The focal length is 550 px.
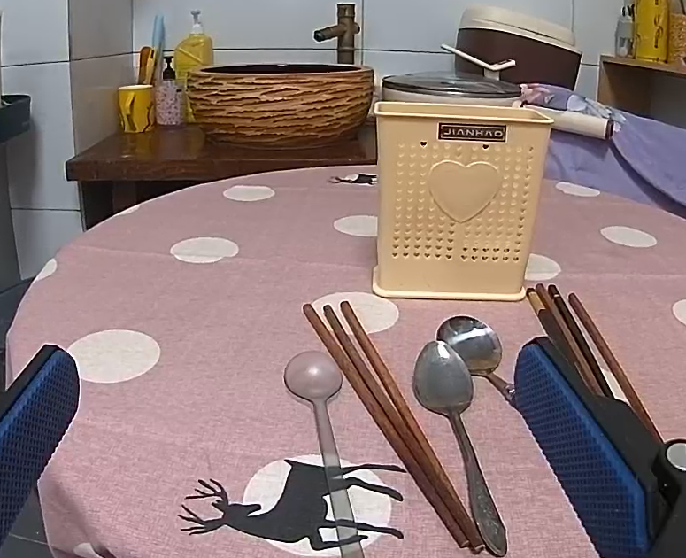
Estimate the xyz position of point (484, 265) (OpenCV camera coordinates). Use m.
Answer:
(0.119, -0.009, 0.446)

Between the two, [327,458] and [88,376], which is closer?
[327,458]

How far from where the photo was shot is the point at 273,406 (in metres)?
0.326

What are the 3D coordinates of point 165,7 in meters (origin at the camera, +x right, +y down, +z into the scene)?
(-0.446, -0.677, 1.196)

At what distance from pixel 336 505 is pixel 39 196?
3.229 ft

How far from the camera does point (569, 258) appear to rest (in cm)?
54.1

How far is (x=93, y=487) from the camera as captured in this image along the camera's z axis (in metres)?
0.247

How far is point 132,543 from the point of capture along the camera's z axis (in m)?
0.220

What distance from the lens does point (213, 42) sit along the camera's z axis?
1247 mm

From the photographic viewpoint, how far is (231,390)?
0.338 m

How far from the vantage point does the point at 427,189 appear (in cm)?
42.0

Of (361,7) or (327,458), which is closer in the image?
(327,458)

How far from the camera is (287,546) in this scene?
0.754 ft

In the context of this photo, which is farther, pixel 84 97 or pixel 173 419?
pixel 84 97

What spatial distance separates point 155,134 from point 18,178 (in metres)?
0.327

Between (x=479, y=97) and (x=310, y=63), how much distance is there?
55.2 cm

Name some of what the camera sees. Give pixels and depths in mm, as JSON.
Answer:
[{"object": "table", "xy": [158, 294], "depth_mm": 449}, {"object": "pale pink plastic spoon", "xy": [322, 414], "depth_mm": 319}, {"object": "metal spoon", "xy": [450, 414], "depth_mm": 317}, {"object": "cream perforated utensil holder", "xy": [464, 201], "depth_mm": 421}]

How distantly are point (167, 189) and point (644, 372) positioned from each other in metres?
0.860
